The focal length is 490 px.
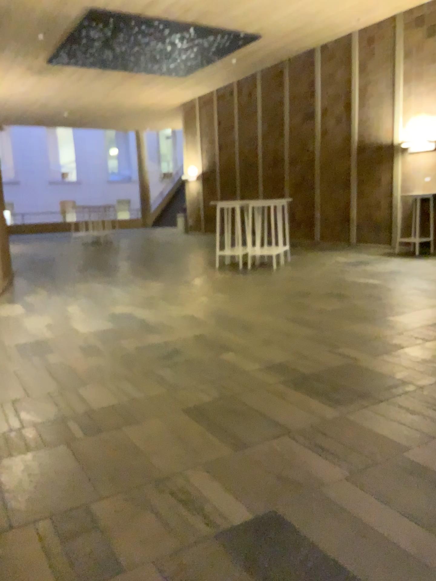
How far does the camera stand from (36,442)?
2.52 meters

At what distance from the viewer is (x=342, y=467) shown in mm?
2188

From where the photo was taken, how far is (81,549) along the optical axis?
173 centimetres

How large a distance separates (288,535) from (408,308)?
357 cm

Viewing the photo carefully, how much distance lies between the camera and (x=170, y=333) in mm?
4496

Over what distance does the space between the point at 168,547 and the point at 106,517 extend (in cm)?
31

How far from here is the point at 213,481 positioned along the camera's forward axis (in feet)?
6.94

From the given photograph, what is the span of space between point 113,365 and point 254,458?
1720 millimetres

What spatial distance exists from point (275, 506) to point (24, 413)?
5.50 feet

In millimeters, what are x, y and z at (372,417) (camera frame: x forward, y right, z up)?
(2666, 849, -730)

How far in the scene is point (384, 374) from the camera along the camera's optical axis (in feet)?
10.7

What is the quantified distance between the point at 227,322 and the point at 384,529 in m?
3.10

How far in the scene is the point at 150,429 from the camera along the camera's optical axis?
2.63 metres

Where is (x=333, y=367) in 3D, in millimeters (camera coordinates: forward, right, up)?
(3443, 824, -590)

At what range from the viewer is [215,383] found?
3.27 m

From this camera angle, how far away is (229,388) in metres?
3.17

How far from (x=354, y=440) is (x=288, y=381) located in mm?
845

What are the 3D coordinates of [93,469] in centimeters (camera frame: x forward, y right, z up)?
(224, -57, -85)
